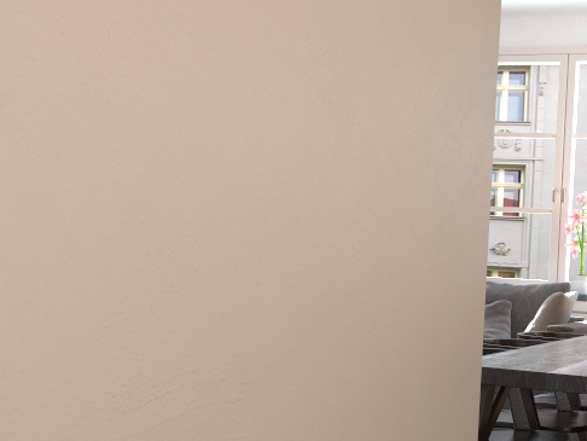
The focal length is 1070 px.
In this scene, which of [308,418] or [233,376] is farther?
[308,418]

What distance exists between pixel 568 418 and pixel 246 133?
3364 millimetres

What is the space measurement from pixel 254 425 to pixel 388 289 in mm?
263

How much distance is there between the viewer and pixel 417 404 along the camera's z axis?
43.0 inches

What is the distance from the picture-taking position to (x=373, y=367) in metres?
0.99

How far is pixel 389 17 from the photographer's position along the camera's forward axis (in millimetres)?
989

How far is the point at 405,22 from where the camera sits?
3.36 feet

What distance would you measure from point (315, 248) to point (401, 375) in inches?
9.4

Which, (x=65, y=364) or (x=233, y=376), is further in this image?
(x=233, y=376)

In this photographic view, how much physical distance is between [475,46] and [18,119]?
0.75 meters

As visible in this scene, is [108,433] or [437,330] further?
[437,330]

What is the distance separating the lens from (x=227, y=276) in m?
0.75

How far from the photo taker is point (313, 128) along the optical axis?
86 cm

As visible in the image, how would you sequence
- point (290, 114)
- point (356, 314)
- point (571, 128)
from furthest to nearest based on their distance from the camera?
point (571, 128) → point (356, 314) → point (290, 114)

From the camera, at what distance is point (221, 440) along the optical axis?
754 millimetres

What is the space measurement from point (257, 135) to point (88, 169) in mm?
191

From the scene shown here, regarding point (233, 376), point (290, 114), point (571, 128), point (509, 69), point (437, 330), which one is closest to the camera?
point (233, 376)

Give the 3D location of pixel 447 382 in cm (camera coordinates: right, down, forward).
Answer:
(17, 18, 117)

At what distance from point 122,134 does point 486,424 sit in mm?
2495

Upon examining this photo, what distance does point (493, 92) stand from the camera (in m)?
1.28

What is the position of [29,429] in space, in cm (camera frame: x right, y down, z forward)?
(-14, 11, 58)

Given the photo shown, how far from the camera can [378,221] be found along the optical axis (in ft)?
3.23

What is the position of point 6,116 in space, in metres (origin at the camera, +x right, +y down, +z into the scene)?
(-0.14, -0.05, 0.56)
